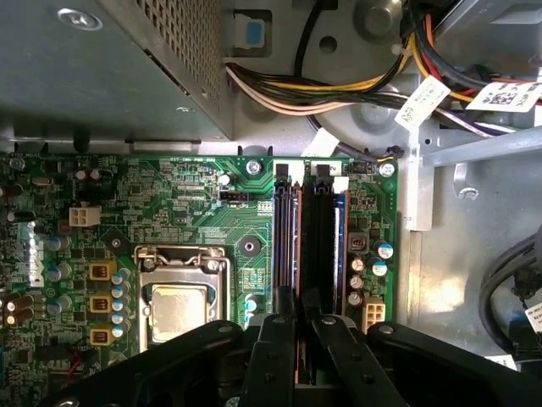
Distance from the surface at 388,90 to the surface at 162,111? -> Straight line: 126 mm.
Let me know the depth of the surface at 225,193. -> About 176 mm from the camera.
In this picture, how far from the camera is the surface at 162,111? -> It's roughly 120 mm from the lens.
Less than 70 mm between the lens and the surface at 340,194? Reply YES or NO. -> NO
The surface at 364,348 vs the surface at 331,227: is the first one nearer the camera? Reply YES or NO. -> YES
Camera-to-surface at 297,165 range? -> I'd say 172 mm.
Could you estimate how far the surface at 388,90 is from the camera? -> 185 mm or so.
